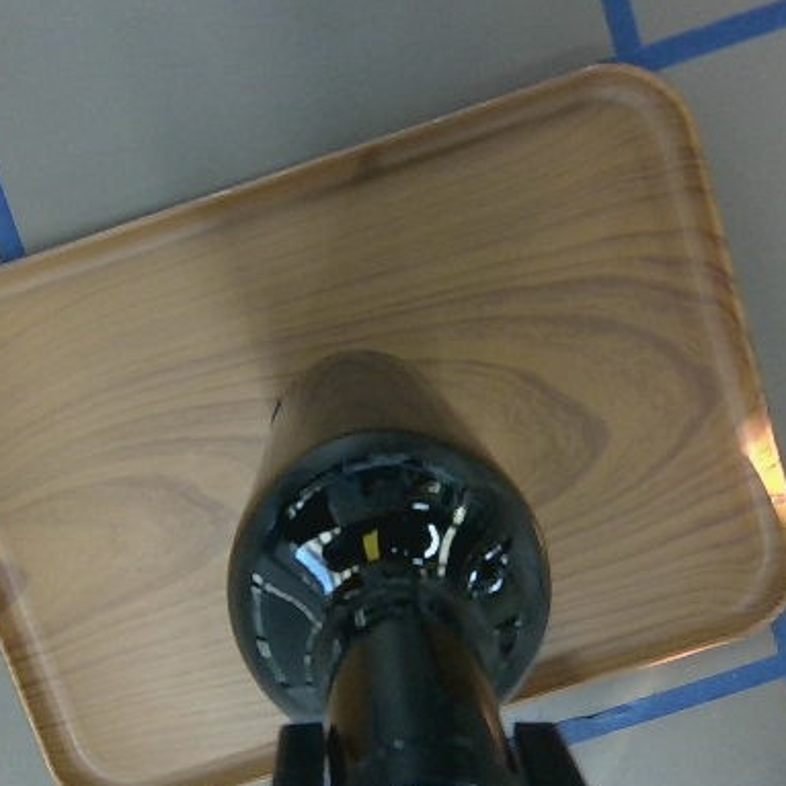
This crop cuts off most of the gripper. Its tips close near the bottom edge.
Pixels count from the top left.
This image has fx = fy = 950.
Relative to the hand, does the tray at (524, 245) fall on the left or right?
Right
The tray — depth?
About 35.6 centimetres
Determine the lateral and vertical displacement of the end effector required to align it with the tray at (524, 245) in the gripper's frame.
Right by 5.5 centimetres; up by 11.0 centimetres
